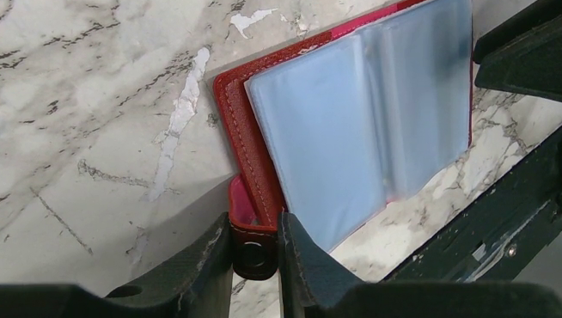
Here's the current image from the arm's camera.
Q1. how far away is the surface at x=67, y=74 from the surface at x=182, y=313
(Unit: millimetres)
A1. around 90 millimeters

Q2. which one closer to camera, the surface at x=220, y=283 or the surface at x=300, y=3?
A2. the surface at x=220, y=283

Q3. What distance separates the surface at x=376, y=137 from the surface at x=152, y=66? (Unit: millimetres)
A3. around 112 millimeters

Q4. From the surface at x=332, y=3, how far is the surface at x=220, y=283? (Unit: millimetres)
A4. around 124 millimeters

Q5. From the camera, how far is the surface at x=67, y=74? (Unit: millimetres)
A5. around 116 millimeters

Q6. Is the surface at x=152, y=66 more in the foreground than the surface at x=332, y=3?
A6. yes

